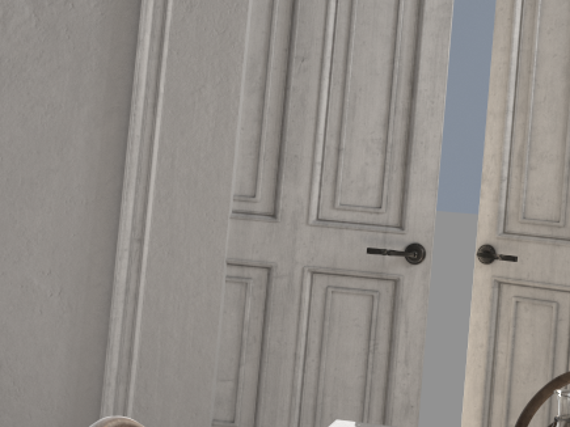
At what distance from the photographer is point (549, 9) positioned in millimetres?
4504

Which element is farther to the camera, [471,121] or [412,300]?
[471,121]

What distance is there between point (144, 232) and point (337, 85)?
93cm

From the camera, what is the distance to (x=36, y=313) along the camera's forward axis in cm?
471

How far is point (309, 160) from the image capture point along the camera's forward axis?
4.44 m

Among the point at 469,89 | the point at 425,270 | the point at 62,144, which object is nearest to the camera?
the point at 425,270

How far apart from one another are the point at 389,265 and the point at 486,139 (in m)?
0.71

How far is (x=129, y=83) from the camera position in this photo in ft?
15.1

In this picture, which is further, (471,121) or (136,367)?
(471,121)

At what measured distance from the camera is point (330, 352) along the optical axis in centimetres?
445

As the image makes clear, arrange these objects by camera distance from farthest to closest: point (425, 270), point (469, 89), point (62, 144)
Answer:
point (469, 89) → point (62, 144) → point (425, 270)

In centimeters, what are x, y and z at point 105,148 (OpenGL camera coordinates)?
(-69, 26, -463)

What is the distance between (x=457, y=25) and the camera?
44840 millimetres

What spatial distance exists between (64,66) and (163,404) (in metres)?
1.36

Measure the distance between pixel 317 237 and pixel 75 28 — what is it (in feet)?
4.17

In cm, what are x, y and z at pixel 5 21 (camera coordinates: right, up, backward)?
(-110, 76, -473)

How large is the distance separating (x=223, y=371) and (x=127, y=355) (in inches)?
14.6

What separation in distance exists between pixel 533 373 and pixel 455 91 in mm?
41518

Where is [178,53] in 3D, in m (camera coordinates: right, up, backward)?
(-0.41, 0.62, -4.55)

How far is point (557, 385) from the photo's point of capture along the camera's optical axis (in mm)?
2349

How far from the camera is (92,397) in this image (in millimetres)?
4659

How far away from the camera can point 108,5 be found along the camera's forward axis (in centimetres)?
462

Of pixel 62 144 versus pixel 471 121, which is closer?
pixel 62 144
